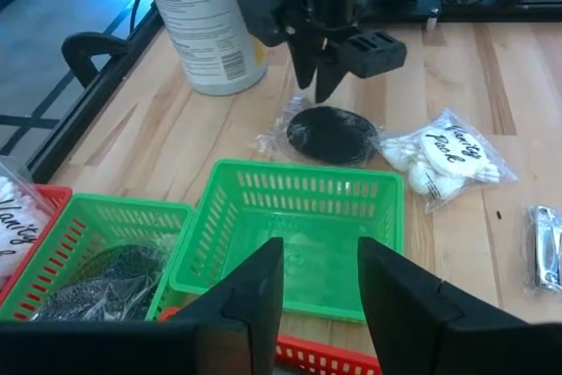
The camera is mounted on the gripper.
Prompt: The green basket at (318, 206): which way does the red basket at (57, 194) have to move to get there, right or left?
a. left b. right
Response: b

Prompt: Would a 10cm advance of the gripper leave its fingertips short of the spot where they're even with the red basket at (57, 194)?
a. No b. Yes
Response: b

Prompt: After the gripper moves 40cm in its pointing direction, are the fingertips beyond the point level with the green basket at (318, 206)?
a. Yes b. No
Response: a

